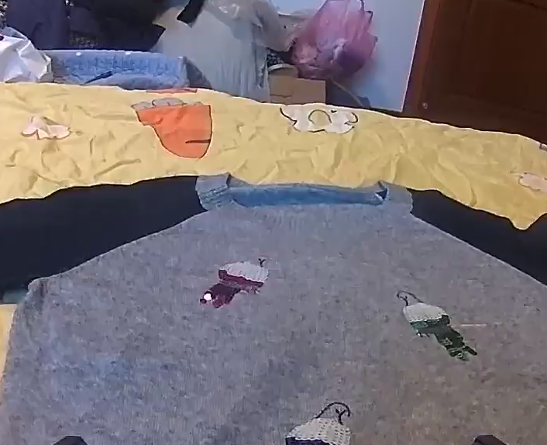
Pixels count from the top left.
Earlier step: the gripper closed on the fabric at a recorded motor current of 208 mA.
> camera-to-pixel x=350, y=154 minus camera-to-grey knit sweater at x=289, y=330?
11.2 inches
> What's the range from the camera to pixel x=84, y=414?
11.4 inches
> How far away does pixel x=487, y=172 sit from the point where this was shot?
26.3 inches
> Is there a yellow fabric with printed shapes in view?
Yes, there is
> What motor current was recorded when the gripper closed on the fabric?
208 mA
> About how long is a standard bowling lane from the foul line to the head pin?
It is about 18.3 metres, or 60 feet, long.
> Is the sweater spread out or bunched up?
Spread out
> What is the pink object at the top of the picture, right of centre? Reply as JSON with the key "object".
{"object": "plastic bag"}
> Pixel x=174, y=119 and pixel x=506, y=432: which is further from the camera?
pixel x=174, y=119
